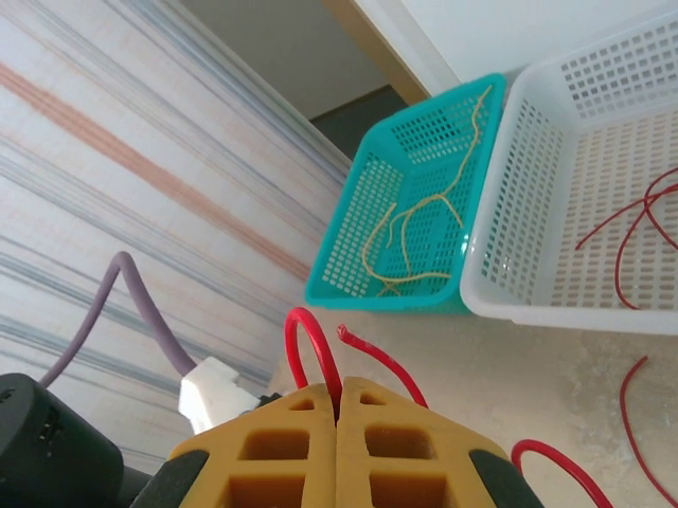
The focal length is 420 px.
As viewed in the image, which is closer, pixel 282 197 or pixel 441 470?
pixel 441 470

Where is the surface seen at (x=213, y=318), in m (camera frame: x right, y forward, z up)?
(-0.222, 0.752, -0.120)

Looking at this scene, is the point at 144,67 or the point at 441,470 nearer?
the point at 441,470

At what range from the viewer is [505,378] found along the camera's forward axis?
44.9 centimetres

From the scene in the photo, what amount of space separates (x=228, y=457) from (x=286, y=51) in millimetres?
3102

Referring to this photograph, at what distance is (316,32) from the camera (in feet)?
8.48

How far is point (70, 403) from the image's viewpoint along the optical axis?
61.1 centimetres

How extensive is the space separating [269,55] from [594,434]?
3046mm

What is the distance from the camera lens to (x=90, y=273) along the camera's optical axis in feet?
2.08

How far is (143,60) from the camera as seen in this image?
0.69 meters

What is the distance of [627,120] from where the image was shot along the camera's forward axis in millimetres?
497

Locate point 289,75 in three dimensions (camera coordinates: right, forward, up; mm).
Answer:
(-341, 3032, 1282)

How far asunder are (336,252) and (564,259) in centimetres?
31.6

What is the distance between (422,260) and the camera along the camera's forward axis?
2.048 ft

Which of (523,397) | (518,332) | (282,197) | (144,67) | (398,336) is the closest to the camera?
(523,397)

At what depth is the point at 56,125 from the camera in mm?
611

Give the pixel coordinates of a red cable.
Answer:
(327, 361)

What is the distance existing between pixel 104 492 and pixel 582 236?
0.49 meters
